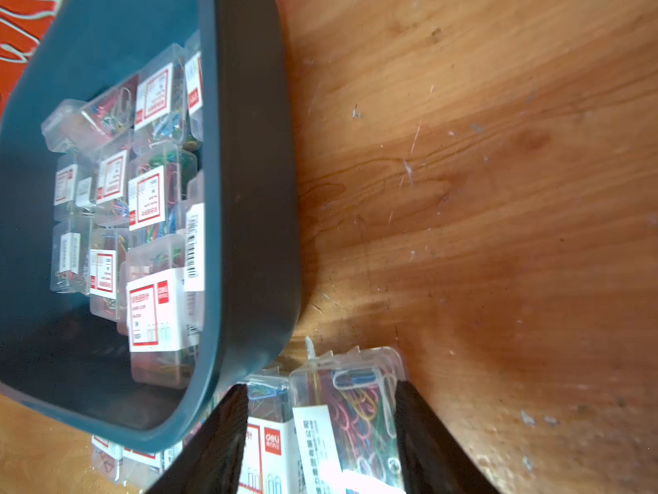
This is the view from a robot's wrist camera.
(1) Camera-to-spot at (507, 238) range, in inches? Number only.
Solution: 4.3
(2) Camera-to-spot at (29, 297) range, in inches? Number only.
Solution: 11.1
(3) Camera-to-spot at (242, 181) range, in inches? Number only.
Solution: 3.8
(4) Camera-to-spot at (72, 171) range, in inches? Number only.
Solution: 11.3
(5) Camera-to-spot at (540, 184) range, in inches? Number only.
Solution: 4.1
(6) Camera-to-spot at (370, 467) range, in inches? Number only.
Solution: 3.8
